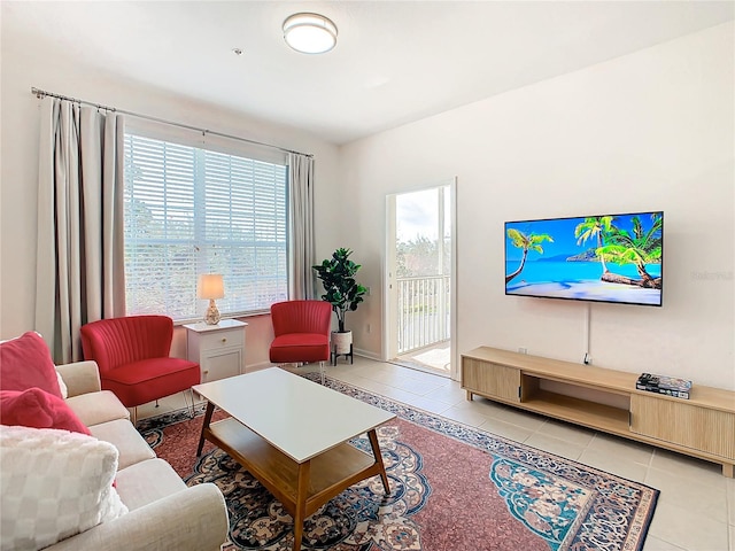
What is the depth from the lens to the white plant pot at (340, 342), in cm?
439.1
